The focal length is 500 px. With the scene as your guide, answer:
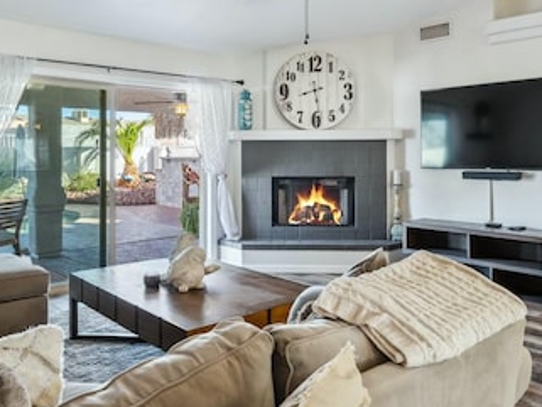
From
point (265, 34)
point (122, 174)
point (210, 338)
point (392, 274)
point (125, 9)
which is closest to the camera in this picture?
point (210, 338)

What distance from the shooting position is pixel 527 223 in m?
4.57

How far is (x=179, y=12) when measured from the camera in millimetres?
4257

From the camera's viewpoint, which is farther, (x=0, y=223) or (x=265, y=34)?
(x=265, y=34)

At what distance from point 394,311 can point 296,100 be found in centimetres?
456

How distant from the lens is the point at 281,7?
4.40 m

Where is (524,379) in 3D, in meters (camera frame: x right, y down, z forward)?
(0.90, 0.61, 1.89)

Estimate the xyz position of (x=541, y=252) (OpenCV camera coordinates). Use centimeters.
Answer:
(229, 40, 440)

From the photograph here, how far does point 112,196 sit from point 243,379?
4159 mm

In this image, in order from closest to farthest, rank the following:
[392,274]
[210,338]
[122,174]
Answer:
[210,338]
[392,274]
[122,174]

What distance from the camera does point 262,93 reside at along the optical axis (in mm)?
5829

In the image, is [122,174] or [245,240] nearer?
[245,240]

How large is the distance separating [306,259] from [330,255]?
247 millimetres

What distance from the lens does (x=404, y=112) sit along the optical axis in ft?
17.5

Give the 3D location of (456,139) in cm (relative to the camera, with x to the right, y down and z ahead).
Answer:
(175, -62, 477)

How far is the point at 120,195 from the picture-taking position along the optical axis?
7113 mm

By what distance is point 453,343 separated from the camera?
135cm

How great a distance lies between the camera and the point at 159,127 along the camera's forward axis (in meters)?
7.07

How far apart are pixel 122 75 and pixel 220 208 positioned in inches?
70.9

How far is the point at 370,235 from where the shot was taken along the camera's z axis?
5.51m

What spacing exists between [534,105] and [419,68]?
4.04 ft

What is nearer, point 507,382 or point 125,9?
point 507,382

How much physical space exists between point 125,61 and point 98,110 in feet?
1.84
